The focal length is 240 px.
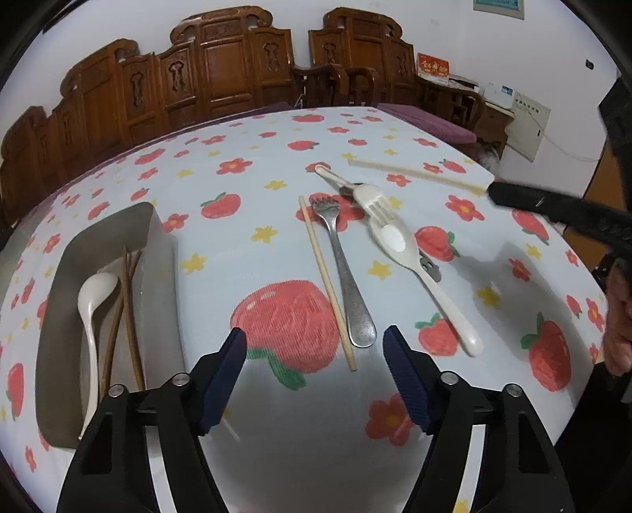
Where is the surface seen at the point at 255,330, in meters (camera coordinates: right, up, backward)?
(-0.043, -0.044, -0.165)

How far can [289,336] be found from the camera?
0.163 metres

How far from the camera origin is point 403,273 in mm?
199

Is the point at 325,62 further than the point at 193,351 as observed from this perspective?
Yes

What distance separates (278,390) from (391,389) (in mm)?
72

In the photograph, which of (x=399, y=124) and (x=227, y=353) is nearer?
(x=227, y=353)

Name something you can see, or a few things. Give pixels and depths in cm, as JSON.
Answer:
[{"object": "white fork", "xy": [375, 197], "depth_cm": 22.3}, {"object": "white plastic spoon", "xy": [416, 266], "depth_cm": 20.1}, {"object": "chopstick", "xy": [419, 174], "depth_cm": 32.1}, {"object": "metal fork", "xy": [344, 272], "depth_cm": 19.6}, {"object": "metal tray", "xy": [158, 245], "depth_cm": 16.7}]

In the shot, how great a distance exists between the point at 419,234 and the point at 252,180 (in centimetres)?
21.5

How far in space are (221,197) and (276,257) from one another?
0.425 ft

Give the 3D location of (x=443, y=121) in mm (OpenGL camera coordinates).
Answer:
(644, 741, -932)

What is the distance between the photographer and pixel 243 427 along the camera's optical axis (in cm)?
12.0

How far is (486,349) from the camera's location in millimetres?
149

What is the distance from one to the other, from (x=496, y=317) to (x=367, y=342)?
12.3 cm

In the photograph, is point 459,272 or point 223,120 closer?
point 459,272

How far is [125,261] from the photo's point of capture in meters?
0.193

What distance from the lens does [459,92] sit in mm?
870

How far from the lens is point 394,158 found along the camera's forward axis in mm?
353

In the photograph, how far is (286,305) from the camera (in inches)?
7.03
